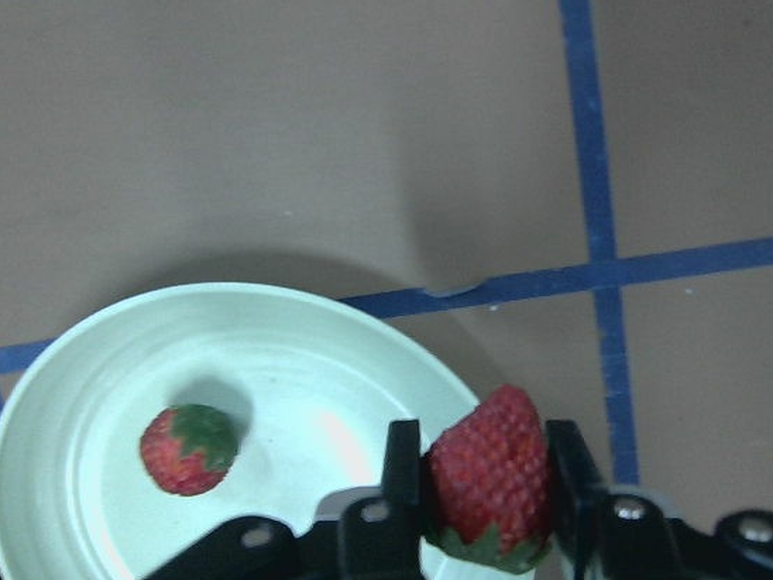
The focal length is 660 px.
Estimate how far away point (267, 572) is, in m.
0.101
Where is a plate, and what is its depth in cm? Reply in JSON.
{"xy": [315, 376], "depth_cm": 23.7}
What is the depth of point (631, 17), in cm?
20.6
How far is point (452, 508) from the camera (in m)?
0.134
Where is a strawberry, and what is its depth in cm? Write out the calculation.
Location: (189, 443)
Edges: (166, 489), (208, 406)
Size in pixels = √((208 − 166)² + (489 − 406)²) = 93 px
Real size ≈ 3.0 cm
Distance = focal length × real size ÷ size in pixels = 660 × 3.0 ÷ 93 = 21.3 cm
